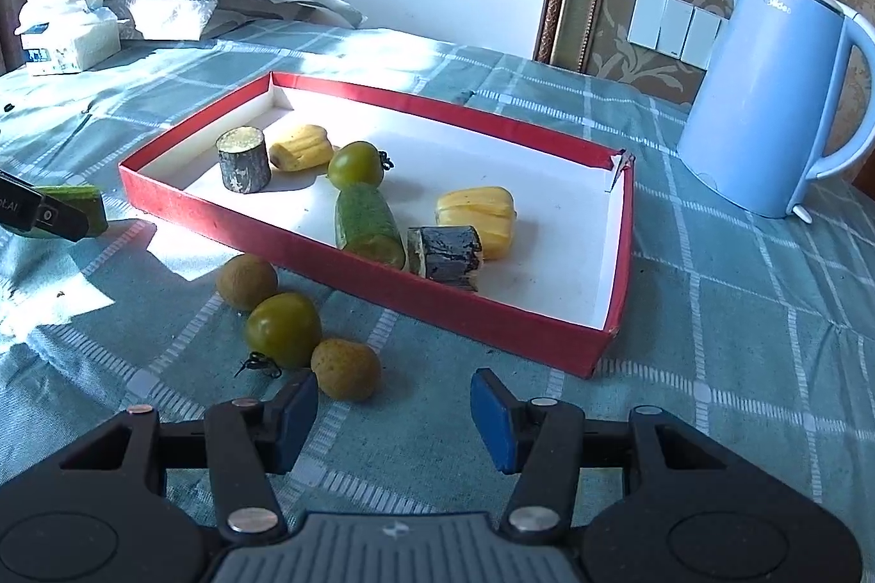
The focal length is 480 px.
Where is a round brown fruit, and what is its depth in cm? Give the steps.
Location: (346, 368)
Edges: (310, 365), (380, 375)
Span in pixels = √((380 − 310)² + (375 − 365)²) = 71 px
True span ≈ 3.0 cm
Distance = focal length × true span / span in pixels = 480 × 3.0 / 71 = 20.3 cm
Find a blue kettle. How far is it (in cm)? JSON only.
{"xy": [776, 93], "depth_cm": 31.1}
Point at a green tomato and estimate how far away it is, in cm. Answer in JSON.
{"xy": [284, 329], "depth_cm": 20.2}
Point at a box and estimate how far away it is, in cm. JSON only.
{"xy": [372, 286], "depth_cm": 24.0}
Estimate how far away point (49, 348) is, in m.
0.204
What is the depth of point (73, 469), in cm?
6.2
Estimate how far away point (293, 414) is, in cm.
9.7
